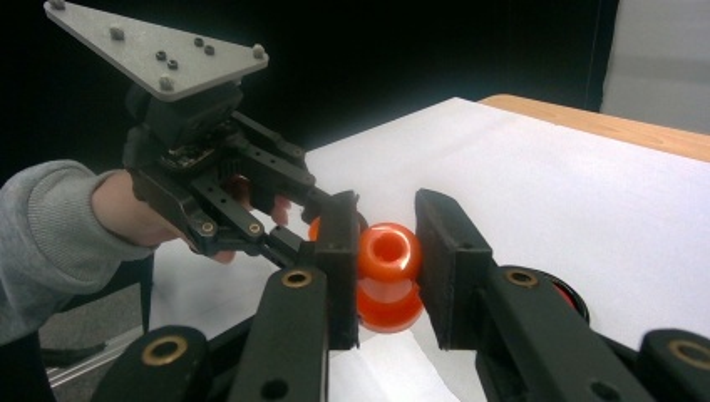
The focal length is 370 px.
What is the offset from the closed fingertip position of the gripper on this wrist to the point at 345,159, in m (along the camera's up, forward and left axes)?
(0.061, 0.382, 0.020)

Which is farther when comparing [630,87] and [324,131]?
[630,87]

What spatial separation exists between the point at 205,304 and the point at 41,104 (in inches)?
26.43

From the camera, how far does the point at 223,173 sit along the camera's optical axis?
210mm

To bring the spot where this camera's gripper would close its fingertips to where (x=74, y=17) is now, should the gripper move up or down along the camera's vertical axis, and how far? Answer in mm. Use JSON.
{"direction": "up", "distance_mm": 82}

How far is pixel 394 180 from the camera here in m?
0.422

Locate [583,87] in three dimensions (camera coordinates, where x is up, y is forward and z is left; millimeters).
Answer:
(383, 1230, -780)

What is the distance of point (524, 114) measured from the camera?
1.770 ft

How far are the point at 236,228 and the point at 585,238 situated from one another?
10.24 inches

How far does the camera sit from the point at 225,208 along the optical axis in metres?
0.181

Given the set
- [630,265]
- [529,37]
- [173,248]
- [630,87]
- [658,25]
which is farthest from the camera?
[630,87]

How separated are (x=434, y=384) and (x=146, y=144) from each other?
20.6 centimetres

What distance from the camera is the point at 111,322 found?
1307 millimetres

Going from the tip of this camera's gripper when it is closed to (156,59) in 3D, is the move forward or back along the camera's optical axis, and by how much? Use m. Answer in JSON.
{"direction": "forward", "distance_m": 0.042}

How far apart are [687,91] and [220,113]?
1.684m

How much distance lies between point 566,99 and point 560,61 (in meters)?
0.133

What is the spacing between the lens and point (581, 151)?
0.392 meters

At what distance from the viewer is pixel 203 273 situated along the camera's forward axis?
347 mm

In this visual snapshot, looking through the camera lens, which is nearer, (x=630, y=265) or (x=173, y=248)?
(x=630, y=265)

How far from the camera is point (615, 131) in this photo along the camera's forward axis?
1.470 ft

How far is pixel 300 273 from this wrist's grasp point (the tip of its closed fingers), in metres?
0.047

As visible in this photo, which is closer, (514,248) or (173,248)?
(514,248)

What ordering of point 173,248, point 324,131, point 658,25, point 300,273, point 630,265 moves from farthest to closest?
point 658,25 → point 324,131 → point 173,248 → point 630,265 → point 300,273

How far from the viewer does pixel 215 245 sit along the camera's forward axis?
0.177 m

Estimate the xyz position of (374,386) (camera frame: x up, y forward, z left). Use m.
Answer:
(-0.111, 0.217, -0.012)

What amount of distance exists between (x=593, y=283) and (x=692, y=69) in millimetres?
1494

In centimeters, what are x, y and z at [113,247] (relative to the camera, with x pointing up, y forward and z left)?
(-3.0, 23.6, 15.7)
